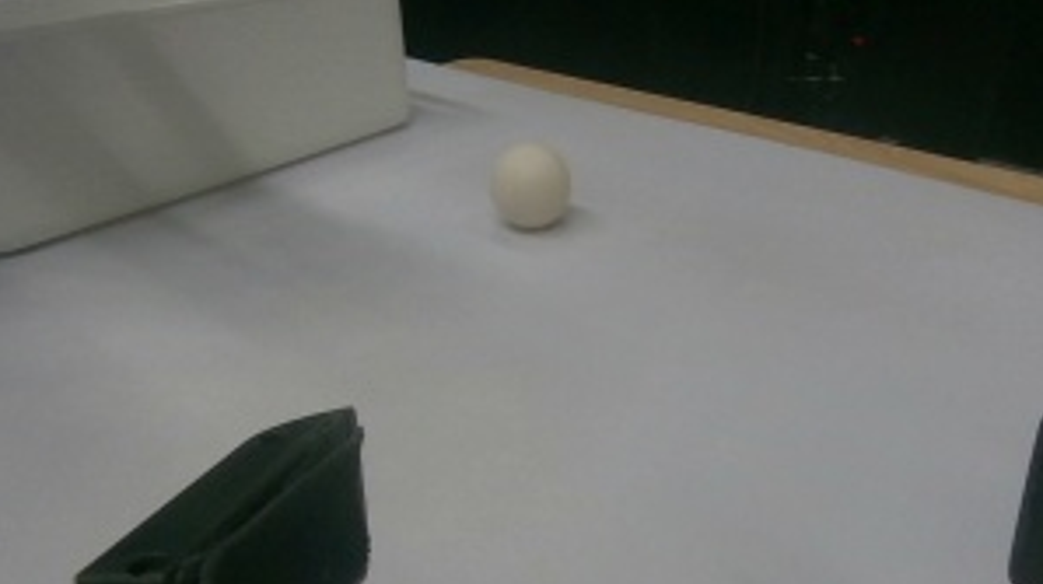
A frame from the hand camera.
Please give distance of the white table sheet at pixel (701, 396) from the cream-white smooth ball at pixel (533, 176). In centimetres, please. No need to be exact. About 15 cm
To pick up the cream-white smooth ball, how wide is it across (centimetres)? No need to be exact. About 4 cm
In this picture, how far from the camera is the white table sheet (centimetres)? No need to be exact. About 27 cm
